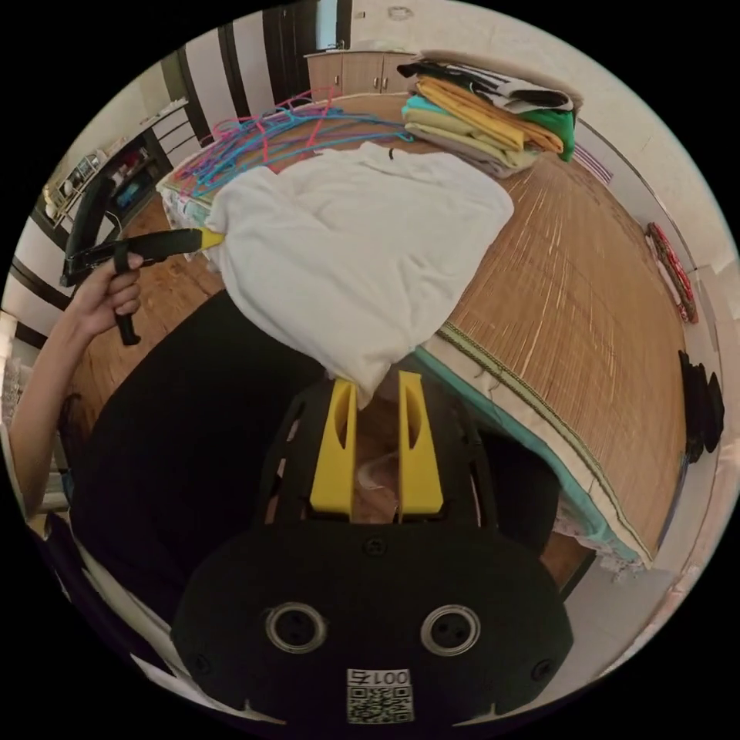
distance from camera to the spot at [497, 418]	174 mm
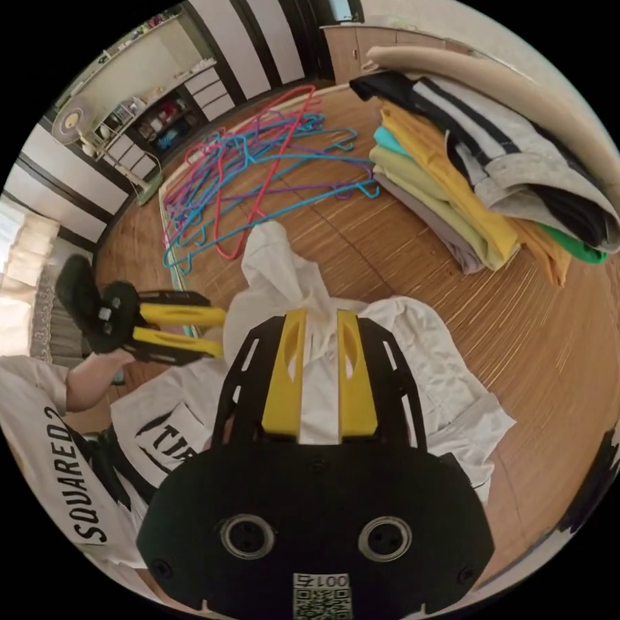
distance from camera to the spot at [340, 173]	306 mm
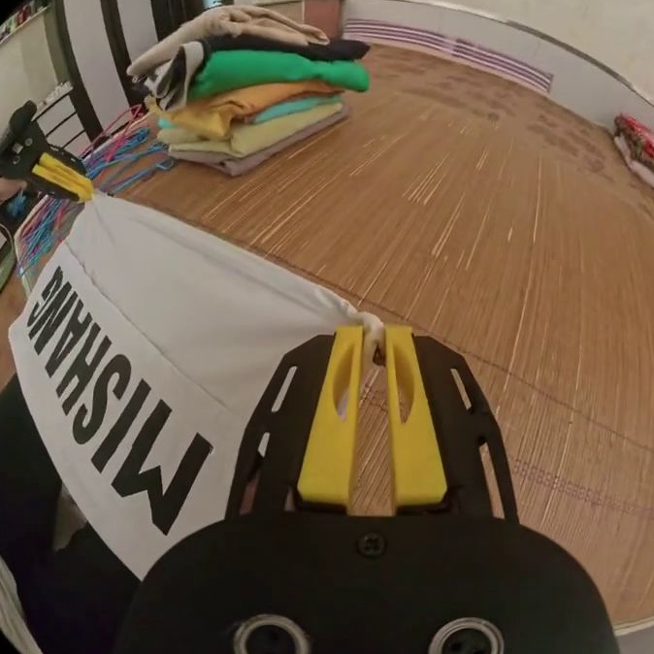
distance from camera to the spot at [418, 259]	325 mm
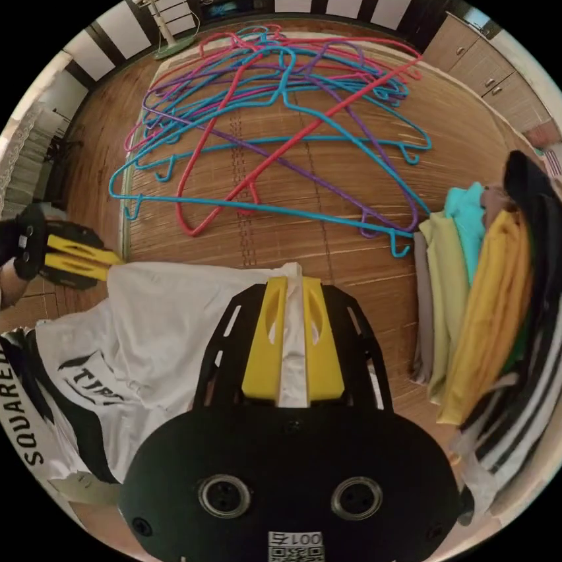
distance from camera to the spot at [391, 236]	202 mm
